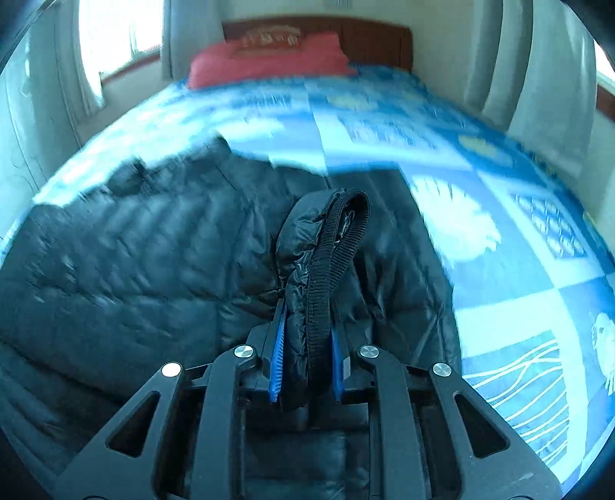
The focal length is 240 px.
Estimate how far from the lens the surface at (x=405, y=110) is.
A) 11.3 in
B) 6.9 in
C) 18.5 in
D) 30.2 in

C

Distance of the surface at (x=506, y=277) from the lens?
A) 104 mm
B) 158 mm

B

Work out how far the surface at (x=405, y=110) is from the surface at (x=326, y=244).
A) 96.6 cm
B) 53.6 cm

B

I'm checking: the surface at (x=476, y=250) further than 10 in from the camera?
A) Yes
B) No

B

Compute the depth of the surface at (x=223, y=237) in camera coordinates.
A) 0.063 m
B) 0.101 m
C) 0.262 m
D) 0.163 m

D

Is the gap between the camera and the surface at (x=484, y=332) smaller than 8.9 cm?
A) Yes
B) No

B

